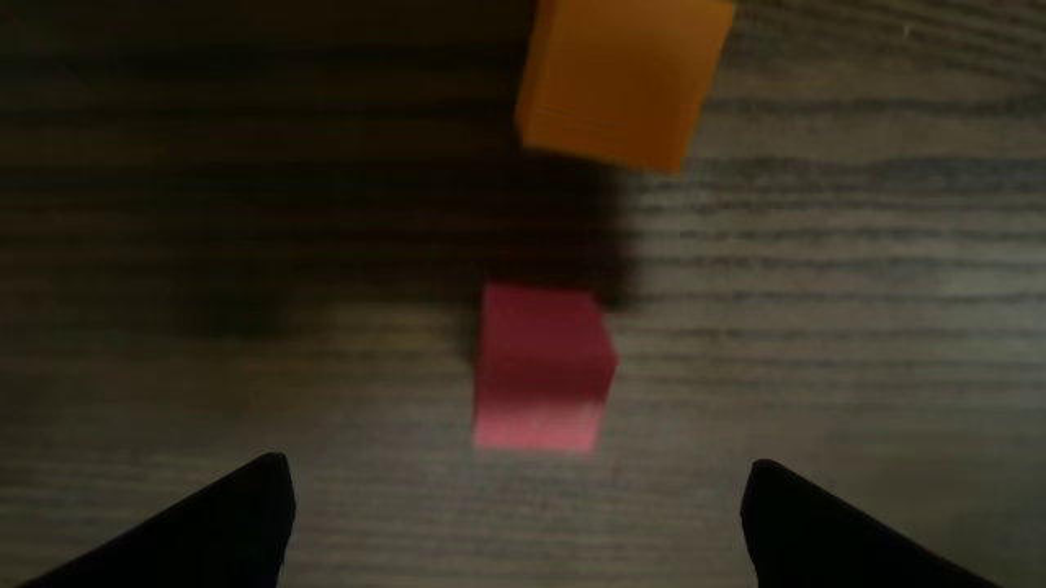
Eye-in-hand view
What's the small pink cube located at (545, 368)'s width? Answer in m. Approx. 0.026 m
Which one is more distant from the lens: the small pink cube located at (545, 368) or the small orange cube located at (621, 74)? The small pink cube
